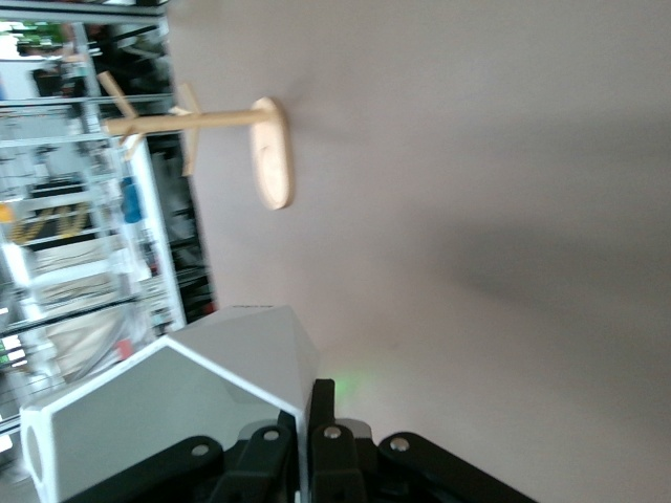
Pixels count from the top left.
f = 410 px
- Which one is more in the foreground, the rack seen at (223,119) or the cup seen at (179,408)? Answer in JSON.
- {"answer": "cup"}
- Estimate the distance between the camera and the spot at (624,131). Give it in inches. No need to be exact. Answer in JSON.
- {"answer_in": 12}
- What's the distance to the spot at (261,285) from the camera position, in inches? No need to be exact. Answer in JSON.
- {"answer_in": 43}
- From the camera, how far is the spot at (192,459), in inches? No need to be exact. Answer in JSON.
- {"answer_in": 4}
- Determine the additional camera distance of the spot at (312,308) over the spot at (305,101). Give it in inches. No need to be exact. Answer in JSON.
- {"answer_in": 7}
- Camera distance of the spot at (542,194), in inches? No need to be exact. Answer in JSON.
- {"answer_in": 14}
- Work out how far the spot at (282,189) is from the camera's viewpoint. Give it in inches. No need to be exact. Answer in JSON.
- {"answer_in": 32}
- Any idea how far the spot at (542,194) is from the cup seen at (179,408), in inches? No need to be exact. Answer in JSON.
- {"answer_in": 13}
